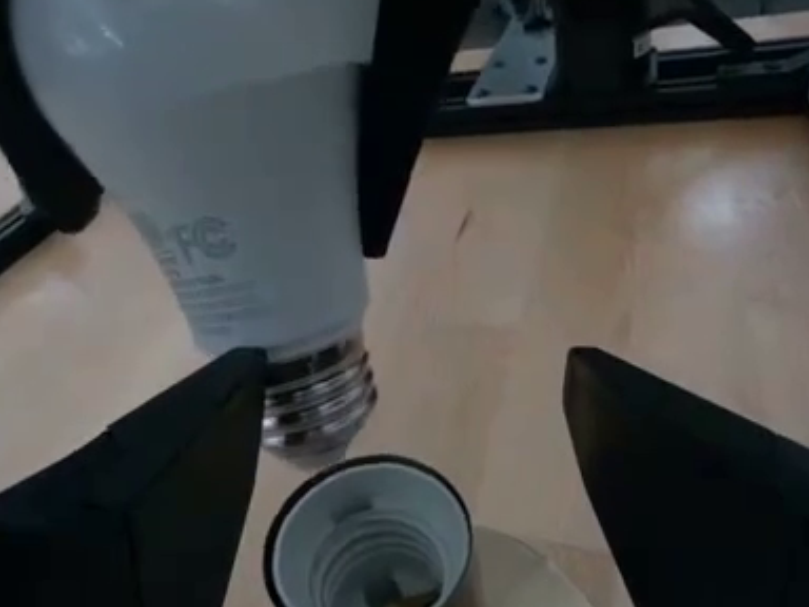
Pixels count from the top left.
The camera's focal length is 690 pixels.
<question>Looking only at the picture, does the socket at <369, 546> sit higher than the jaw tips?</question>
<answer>no</answer>
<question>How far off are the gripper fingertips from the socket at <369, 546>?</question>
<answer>approx. 47 millimeters</answer>
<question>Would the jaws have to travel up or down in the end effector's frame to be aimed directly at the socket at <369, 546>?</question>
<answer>down</answer>
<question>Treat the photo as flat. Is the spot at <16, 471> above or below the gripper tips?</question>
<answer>below</answer>
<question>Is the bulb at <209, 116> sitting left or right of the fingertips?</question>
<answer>left</answer>
